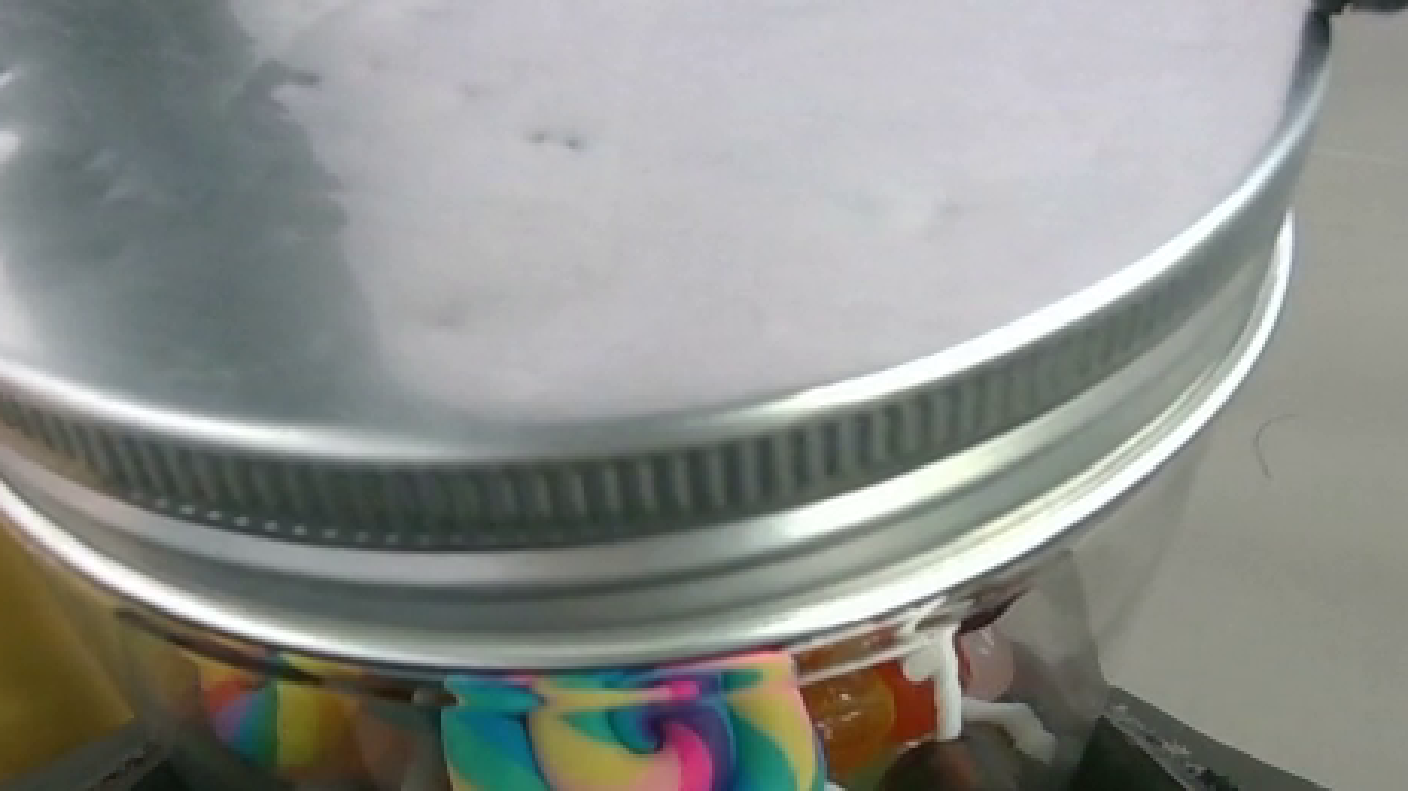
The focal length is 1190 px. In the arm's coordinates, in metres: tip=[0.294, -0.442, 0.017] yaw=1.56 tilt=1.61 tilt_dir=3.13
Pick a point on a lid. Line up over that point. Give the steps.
Lid: pixel (424, 220)
Where the gripper would land: (652, 678)
Error right in the image ~ -0.008 m
Error up in the image ~ -0.040 m (measured in the arm's xy plane; from this camera angle, the point appears above the landing spot)
Image right, in the arm's axes = (cos(yaw), sin(yaw)) = (cos(1.56), sin(1.56)) = (0.011, 1.000)
Image up, in the arm's axes = (-sin(yaw), cos(yaw)) = (-1.000, 0.011)
Move = error right * image right + error up * image up = -0.008 * (0.011, 1.000) + (-0.040) * (-1.000, 0.011) = (0.040, -0.008) m
New position = tip + move = (0.294, -0.442) + (0.040, -0.008) = (0.334, -0.450) m
Distance to move = sqrt(0.040**2 + (-0.008)**2) = 0.041 m
Lined up before moving (within 0.02 m)? 0.041 >= 0.02, so no
